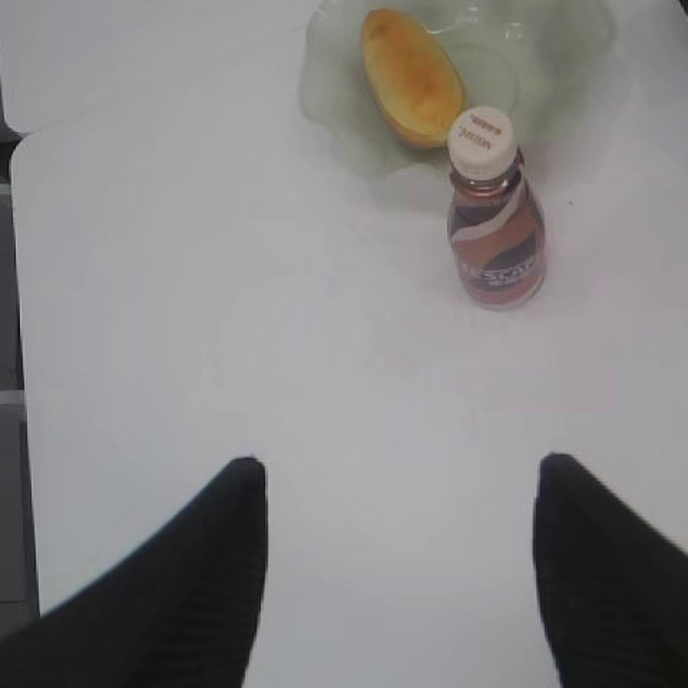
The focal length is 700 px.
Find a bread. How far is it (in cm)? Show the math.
Pixel: (416, 82)
Endpoints: (374, 94), (447, 58)
Span in the image = √((447 − 374)² + (94 − 58)²) = 81 px
True span ≈ 5.5 cm
Distance from the camera = focal length × true span ÷ span in the image = 700 × 5.5 ÷ 81 = 47.5 cm
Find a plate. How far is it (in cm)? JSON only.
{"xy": [523, 56], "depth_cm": 53.5}
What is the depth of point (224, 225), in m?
0.55
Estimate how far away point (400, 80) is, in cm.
48.0
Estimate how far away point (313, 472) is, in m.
0.47
